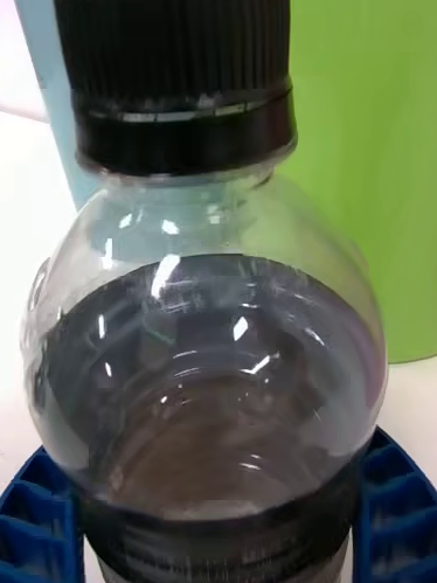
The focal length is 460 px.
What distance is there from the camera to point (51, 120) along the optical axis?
0.28 meters

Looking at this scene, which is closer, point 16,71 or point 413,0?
point 413,0

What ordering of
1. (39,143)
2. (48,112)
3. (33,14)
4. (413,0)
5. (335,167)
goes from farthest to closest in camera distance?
(39,143) → (48,112) → (33,14) → (335,167) → (413,0)

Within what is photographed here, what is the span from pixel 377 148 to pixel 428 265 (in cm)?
6.2

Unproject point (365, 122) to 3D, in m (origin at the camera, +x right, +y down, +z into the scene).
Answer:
(0.053, -0.062, 0.165)

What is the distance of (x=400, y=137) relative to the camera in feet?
0.54

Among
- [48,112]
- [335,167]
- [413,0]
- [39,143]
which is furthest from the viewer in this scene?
[39,143]

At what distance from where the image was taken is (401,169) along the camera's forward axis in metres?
0.17

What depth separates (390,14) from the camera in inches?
5.55

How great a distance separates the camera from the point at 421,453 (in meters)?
0.20

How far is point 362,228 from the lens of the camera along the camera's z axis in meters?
0.19

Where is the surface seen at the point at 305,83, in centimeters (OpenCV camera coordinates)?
(3.2, -7.6, 16.6)

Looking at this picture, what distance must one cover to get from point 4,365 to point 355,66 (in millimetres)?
229

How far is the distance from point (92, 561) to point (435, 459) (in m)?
0.14

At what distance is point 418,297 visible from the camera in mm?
212

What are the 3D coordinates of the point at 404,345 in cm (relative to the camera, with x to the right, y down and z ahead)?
(9.4, 2.7, 23.2)

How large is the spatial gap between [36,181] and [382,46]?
381mm

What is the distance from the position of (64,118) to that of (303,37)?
16.8 cm

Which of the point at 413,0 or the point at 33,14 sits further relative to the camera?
the point at 33,14

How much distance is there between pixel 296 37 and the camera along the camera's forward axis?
0.16 metres

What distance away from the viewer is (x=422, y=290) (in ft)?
0.69

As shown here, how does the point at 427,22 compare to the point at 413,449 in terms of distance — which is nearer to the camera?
the point at 427,22
